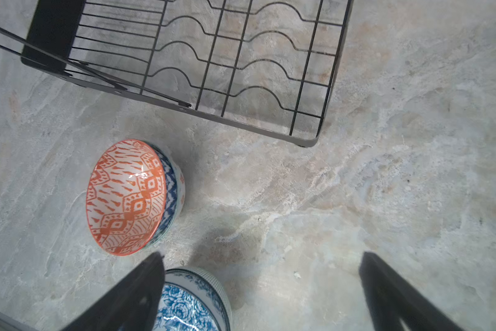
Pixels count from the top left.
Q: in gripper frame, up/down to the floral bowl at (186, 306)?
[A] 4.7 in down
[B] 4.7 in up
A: [A] 4.7 in down
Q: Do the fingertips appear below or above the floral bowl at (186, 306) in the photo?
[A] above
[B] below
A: [A] above
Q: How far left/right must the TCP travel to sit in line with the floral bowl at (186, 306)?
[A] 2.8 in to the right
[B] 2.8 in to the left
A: [B] 2.8 in to the left
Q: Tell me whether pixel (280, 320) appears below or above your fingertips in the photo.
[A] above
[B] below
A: [B] below
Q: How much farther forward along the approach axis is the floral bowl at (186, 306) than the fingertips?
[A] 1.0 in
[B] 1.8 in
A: [B] 1.8 in
